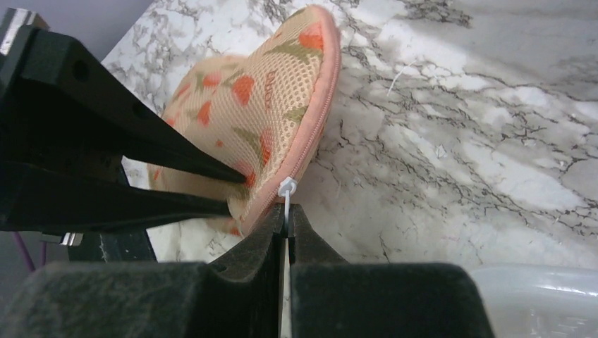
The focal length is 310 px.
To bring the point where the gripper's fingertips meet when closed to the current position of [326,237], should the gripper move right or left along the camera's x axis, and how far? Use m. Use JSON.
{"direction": "right", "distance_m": 0.028}

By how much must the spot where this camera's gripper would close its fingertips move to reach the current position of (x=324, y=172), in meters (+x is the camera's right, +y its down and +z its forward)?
(0.028, -0.017, 0.124)

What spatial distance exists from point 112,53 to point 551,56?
2.218ft

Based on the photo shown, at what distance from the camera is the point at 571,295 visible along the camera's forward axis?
16.8 centimetres

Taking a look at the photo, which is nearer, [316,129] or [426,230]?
[316,129]

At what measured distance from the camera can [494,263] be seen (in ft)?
0.627

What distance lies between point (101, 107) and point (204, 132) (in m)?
0.075

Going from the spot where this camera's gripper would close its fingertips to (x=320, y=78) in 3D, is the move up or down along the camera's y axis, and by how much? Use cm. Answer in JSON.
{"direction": "up", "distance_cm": 6.2}

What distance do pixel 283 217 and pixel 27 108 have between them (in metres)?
0.102

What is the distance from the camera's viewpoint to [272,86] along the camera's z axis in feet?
0.518

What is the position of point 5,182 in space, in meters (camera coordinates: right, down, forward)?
(-0.096, 0.004, 0.098)

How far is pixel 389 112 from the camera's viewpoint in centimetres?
26.4

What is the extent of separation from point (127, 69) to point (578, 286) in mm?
635

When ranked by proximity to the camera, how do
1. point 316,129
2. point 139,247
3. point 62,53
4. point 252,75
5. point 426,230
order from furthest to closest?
point 139,247, point 426,230, point 252,75, point 316,129, point 62,53

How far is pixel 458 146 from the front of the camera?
0.227 meters

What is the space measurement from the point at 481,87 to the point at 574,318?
0.529ft

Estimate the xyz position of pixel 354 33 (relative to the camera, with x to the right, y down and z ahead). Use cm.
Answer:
(5.5, -14.3, 31.5)

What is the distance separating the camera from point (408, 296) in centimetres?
3.2

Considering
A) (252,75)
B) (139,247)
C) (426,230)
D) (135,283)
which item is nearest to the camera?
(135,283)

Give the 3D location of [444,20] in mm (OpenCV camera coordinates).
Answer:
(128, -135, 270)

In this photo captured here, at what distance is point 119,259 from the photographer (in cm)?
36.0

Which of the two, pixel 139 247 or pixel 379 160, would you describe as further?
pixel 139 247

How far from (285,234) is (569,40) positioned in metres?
0.254

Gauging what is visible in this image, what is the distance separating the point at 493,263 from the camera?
0.192 meters

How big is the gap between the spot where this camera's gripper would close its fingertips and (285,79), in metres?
0.064

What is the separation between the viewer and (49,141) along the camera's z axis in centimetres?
12.4

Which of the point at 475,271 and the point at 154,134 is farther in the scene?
the point at 475,271
